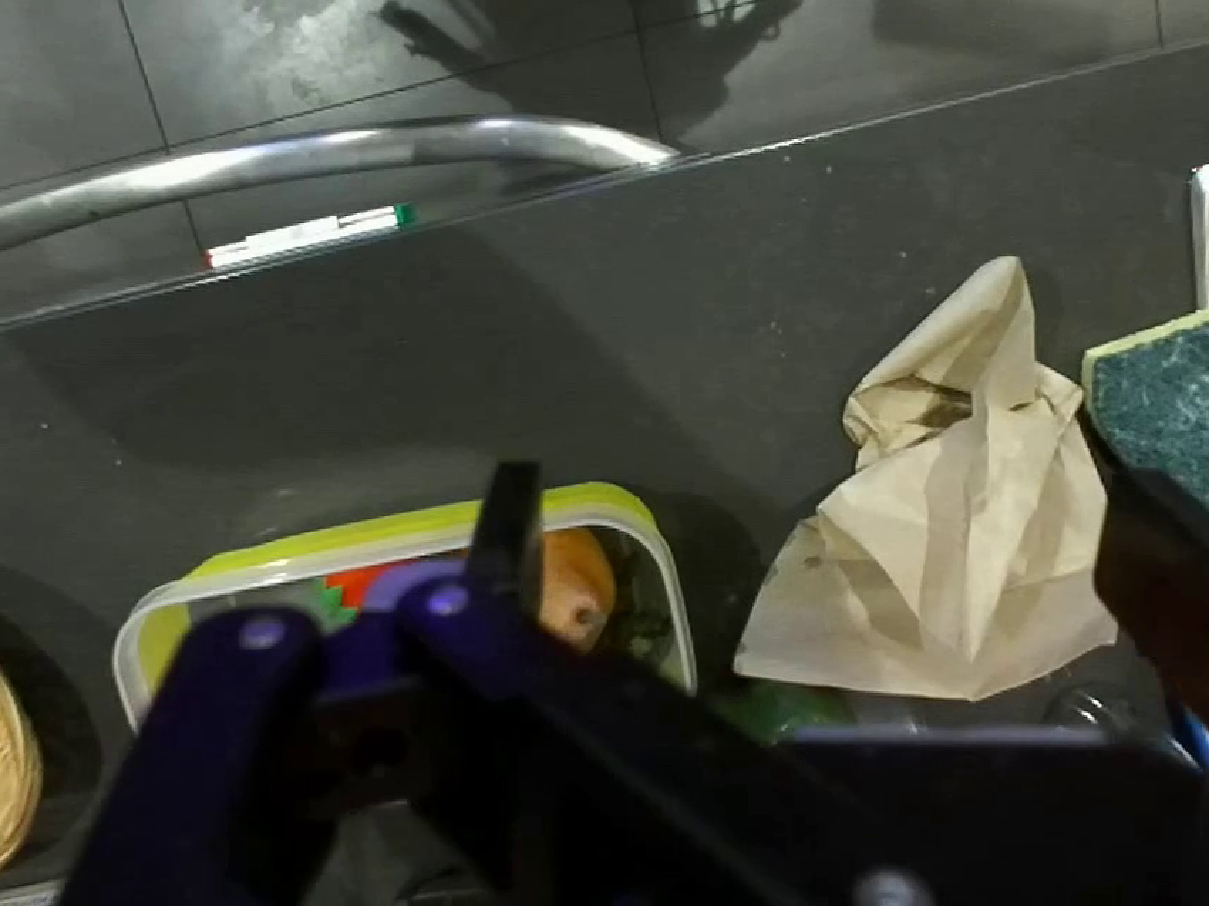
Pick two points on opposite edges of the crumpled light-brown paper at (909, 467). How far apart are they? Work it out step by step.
Real span: about 14.8 cm
Edges: (899, 342), (930, 697)
Span in the image = sqrt((930 - 899)^2 + (697 - 342)^2) = 356 px
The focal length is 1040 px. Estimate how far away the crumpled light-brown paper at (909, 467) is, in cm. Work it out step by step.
Depth = focal length * real span / span in the image = 1040 * 14.8 / 356 = 43.2 cm
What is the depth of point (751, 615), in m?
0.476
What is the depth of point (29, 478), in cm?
48.5
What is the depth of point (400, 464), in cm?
48.0
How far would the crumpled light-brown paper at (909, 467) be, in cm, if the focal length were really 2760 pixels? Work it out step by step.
Depth = focal length * real span / span in the image = 2760 * 14.8 / 356 = 114.7 cm
